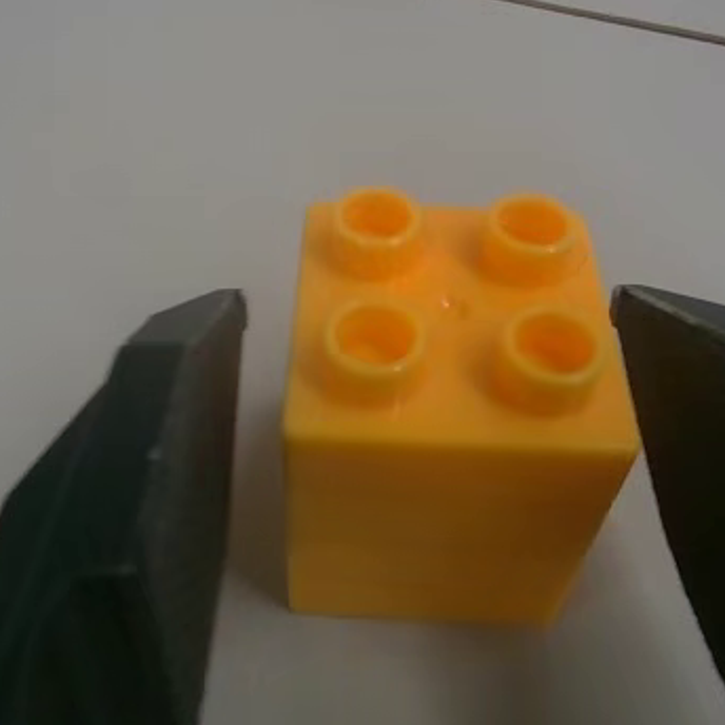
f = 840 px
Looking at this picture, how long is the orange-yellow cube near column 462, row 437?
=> Best guess, 4.8 cm.
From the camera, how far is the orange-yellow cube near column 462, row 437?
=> Close to 7.6 cm.
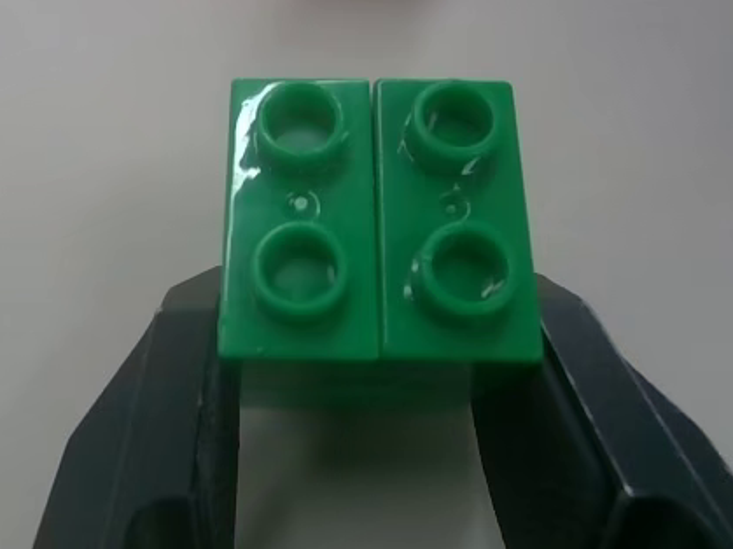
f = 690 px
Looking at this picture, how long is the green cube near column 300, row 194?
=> Best guess, 3.1 cm.
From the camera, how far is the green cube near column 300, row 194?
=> Close to 7.5 cm.
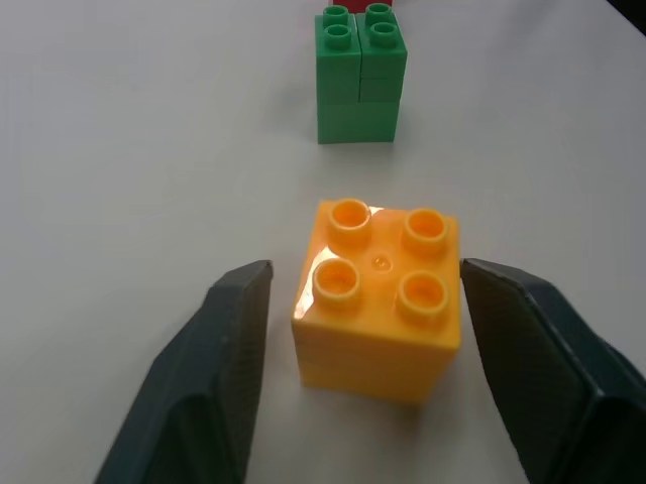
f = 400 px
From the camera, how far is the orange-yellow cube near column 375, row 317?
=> Close to 7.7 cm.
